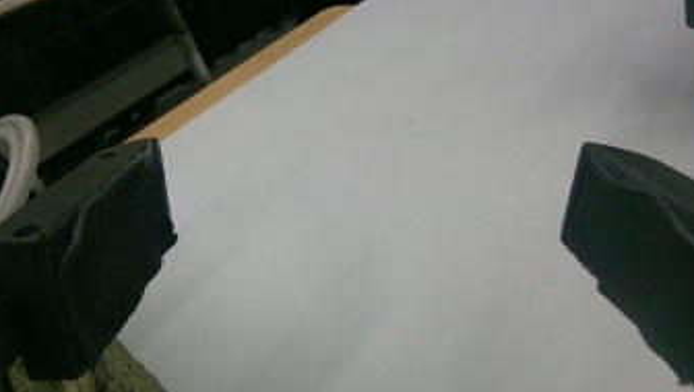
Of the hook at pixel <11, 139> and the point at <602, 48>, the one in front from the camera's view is the hook at pixel <11, 139>.
